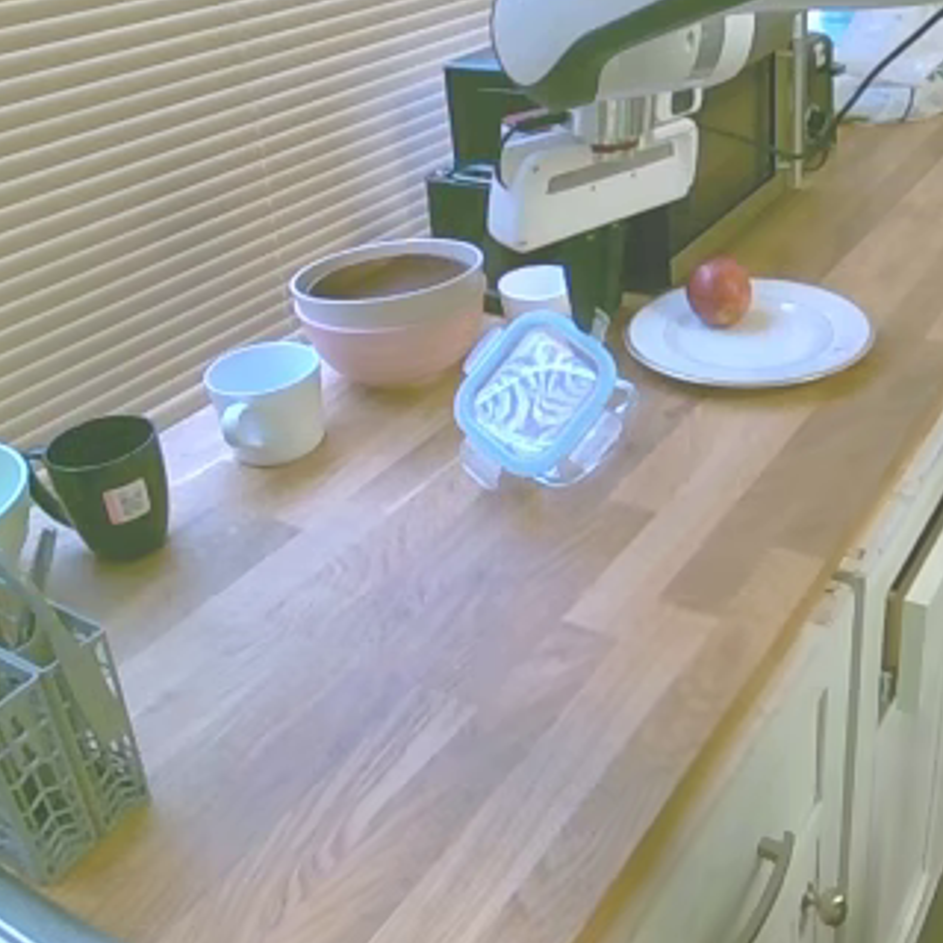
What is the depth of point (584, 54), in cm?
68.4
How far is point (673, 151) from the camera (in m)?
0.94
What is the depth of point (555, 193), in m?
0.86
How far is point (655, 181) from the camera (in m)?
0.94
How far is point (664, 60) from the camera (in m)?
0.73
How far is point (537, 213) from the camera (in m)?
0.86
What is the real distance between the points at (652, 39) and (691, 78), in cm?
11.2
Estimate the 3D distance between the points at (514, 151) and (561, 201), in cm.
5.6
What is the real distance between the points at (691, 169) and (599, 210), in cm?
10.5
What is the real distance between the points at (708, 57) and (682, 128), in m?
0.17
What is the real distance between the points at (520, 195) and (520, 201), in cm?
0.4
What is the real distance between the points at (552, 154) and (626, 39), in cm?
19.6
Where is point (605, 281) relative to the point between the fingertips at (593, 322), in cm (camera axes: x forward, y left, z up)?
-2.6, -1.0, 3.3
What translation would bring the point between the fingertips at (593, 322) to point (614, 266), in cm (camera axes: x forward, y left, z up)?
-2.5, -1.7, 4.5
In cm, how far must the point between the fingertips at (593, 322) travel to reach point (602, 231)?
8.8
